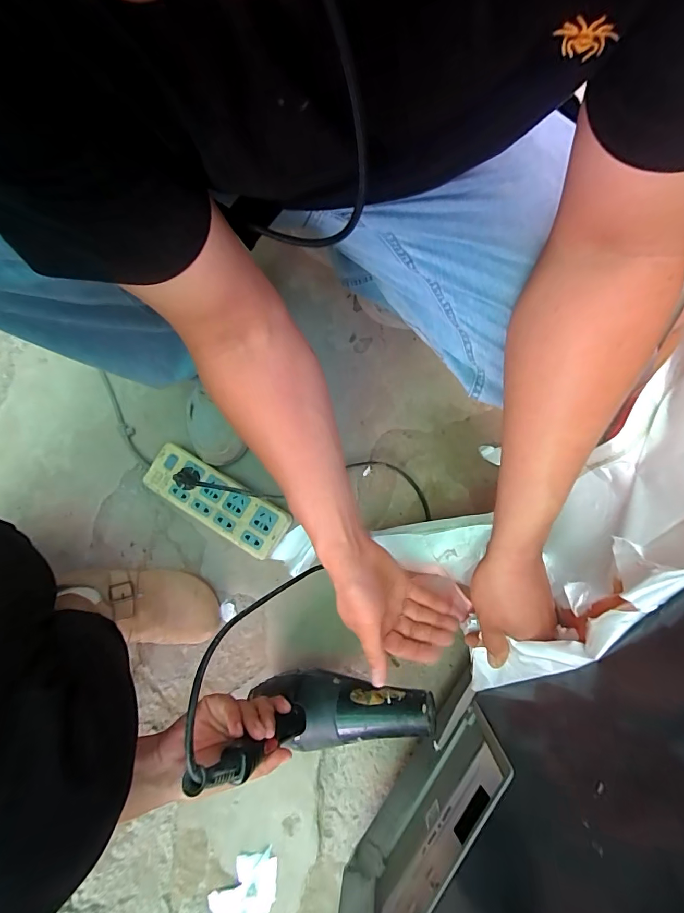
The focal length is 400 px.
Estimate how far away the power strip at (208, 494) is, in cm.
62.8
